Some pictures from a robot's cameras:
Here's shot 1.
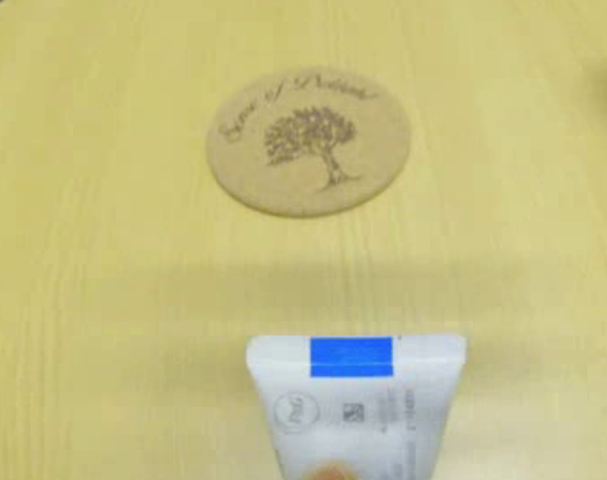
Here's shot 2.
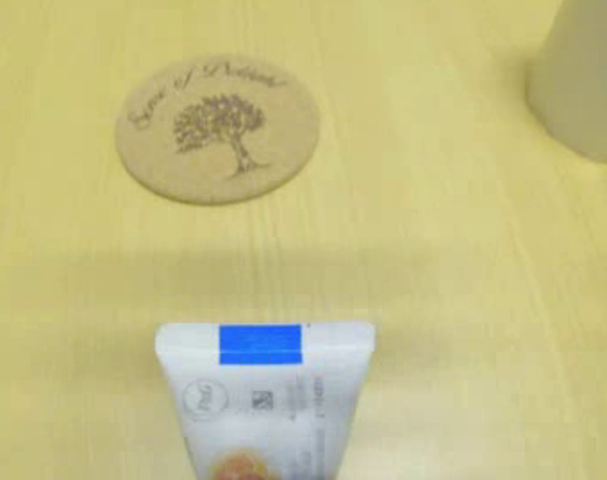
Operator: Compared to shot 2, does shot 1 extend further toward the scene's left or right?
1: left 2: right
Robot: 1
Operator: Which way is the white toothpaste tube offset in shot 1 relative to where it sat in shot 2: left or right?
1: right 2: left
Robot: 1
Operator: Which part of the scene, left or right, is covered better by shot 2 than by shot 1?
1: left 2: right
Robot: 2
